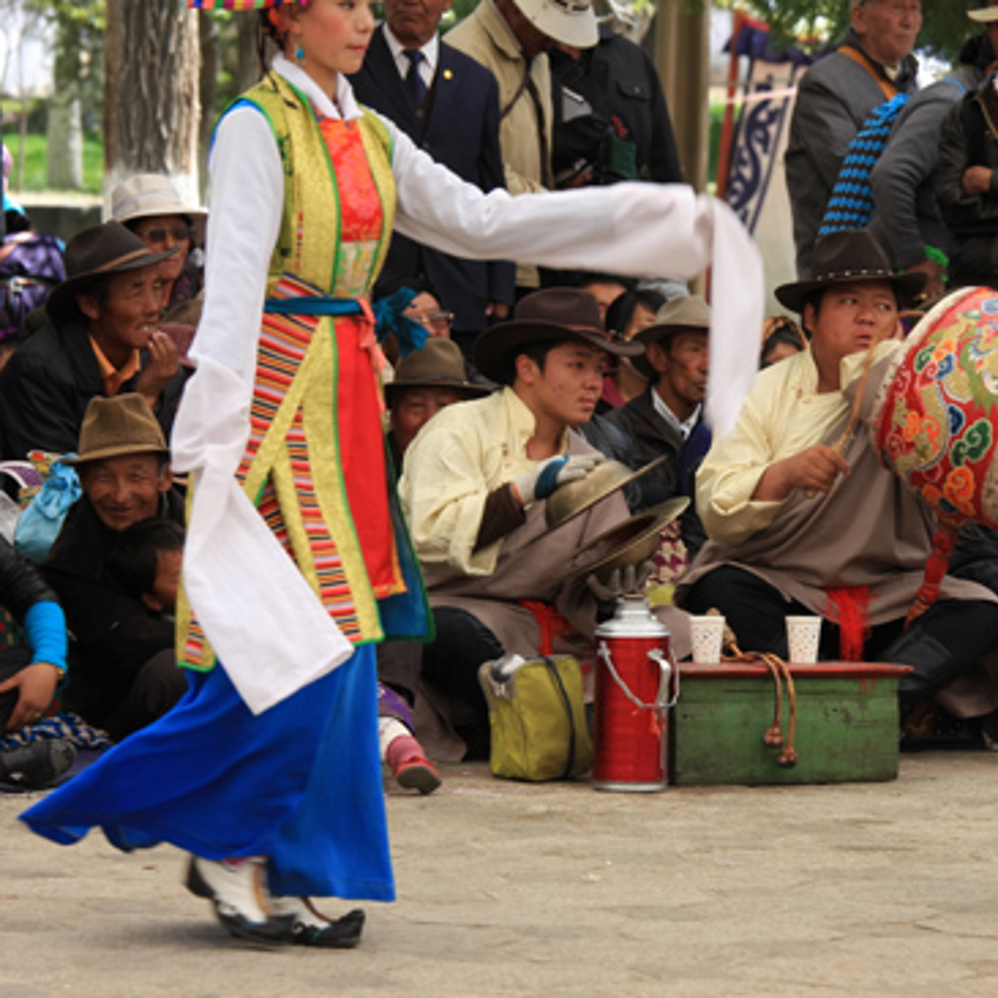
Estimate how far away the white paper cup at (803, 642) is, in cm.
1455.8
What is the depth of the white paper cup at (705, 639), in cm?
1429.4
